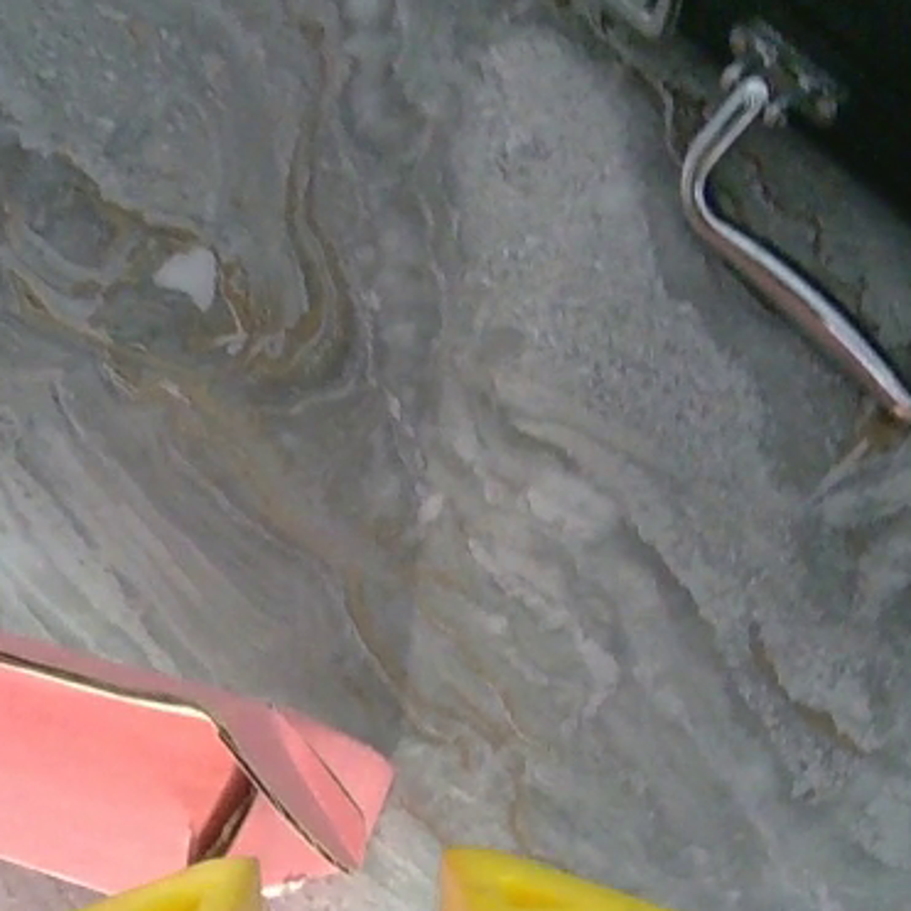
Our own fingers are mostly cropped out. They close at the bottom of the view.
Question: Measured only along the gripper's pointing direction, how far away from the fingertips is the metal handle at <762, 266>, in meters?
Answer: ~0.190 m.

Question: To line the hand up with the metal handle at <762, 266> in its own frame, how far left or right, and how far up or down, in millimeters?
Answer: 111 mm right, 29 mm up.

